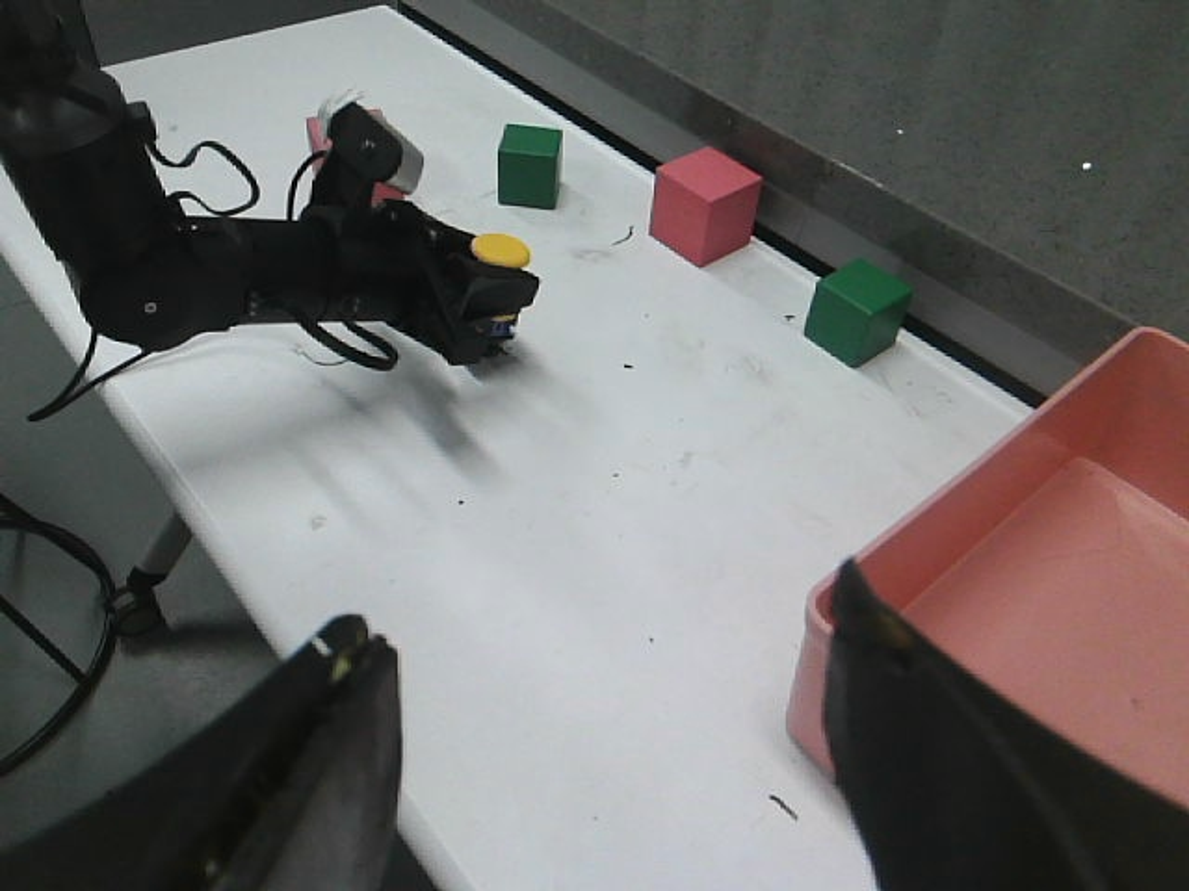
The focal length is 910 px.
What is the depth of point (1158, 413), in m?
0.535
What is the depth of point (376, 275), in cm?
50.4
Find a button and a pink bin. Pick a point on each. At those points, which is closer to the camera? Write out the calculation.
Button: pixel (496, 249), depth ≈ 57.0 cm
Pink bin: pixel (1043, 567), depth ≈ 51.8 cm
Depths: 51.8 < 57.0
Answer: pink bin
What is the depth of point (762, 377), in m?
0.632
